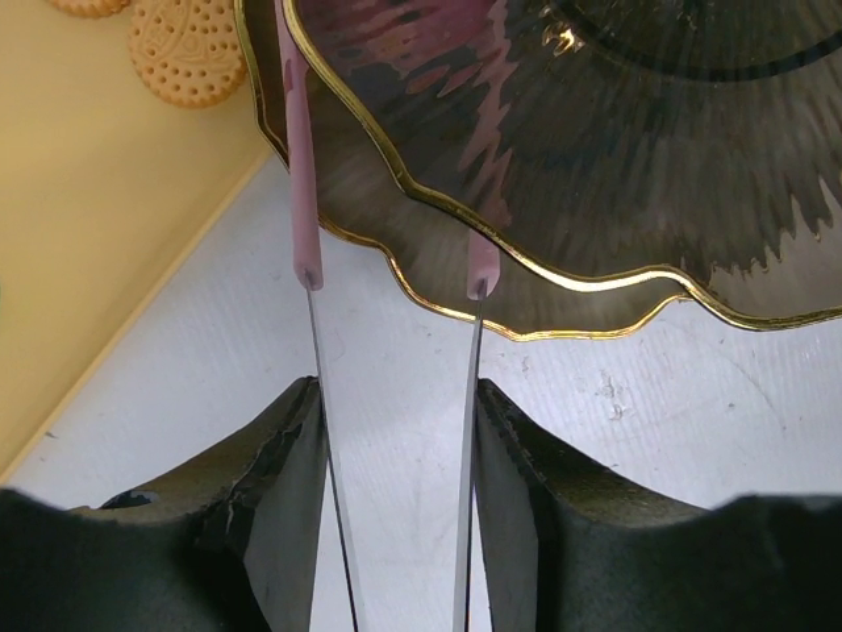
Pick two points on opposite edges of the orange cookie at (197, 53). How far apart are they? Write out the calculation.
Real span ≈ 4.4 cm
Edges: (130, 53), (241, 53)
Apparent span = 241 - 130 = 111 px
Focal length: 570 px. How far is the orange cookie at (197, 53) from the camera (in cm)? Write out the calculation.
Depth = focal length * real span / apparent span = 570 * 4.4 / 111 = 22.6 cm
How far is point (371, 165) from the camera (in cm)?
22.4
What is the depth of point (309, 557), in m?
0.113
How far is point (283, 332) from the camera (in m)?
0.261
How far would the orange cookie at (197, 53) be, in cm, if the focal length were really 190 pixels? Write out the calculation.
Depth = focal length * real span / apparent span = 190 * 4.4 / 111 = 7.5 cm
